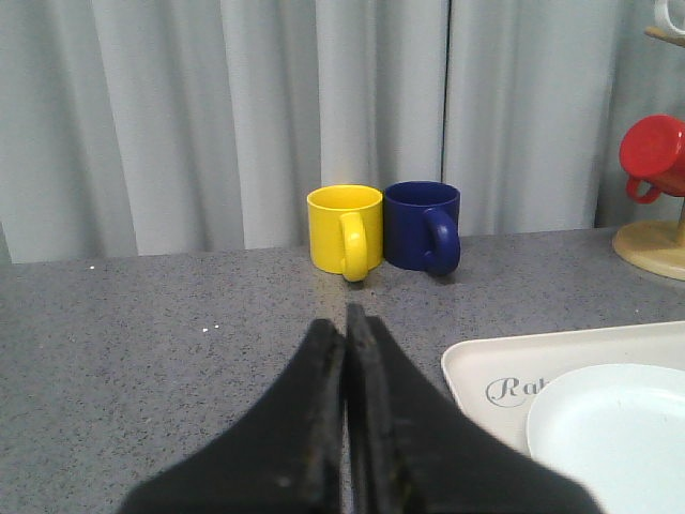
[INFO] depth of pixel [412, 109]: 62 cm
[INFO] pixel [610, 456] camera distance: 35 cm
[INFO] camera distance pixel [6, 316] minus pixel [484, 364]: 11 cm
